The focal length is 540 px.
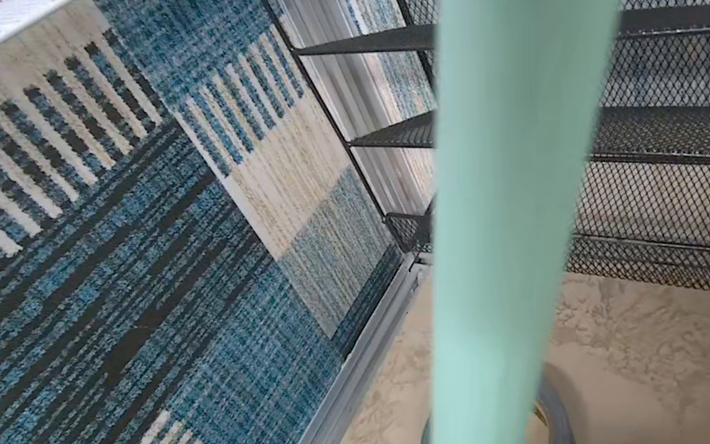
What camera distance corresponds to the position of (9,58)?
0.351 meters

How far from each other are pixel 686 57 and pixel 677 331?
0.629ft

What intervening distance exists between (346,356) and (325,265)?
0.334 feet

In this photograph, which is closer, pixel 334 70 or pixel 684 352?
pixel 684 352

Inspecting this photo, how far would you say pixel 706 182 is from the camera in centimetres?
37.6

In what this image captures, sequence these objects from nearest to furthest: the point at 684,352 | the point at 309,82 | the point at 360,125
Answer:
the point at 684,352
the point at 309,82
the point at 360,125

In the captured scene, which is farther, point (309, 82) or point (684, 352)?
point (309, 82)

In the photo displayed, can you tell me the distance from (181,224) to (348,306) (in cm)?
20.9

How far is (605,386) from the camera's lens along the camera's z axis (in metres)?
0.376

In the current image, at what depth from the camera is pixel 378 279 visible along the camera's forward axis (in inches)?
24.54

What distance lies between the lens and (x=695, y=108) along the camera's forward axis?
0.364 metres

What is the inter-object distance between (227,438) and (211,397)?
0.135 feet

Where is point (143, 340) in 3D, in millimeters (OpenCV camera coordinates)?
(-144, 80, 414)

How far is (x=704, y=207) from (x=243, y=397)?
16.23 inches

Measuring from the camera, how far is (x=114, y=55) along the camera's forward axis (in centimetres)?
39.4

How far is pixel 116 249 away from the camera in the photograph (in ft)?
1.309

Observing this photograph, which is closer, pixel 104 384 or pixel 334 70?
pixel 104 384

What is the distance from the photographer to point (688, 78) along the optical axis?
1.170ft

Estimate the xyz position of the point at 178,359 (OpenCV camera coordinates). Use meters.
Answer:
(-0.128, 0.098, 0.435)

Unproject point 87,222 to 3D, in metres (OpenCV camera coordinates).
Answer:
(-0.164, 0.002, 0.384)

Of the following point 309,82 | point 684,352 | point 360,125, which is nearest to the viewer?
point 684,352

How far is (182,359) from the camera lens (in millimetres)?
438

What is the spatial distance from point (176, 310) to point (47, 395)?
93mm
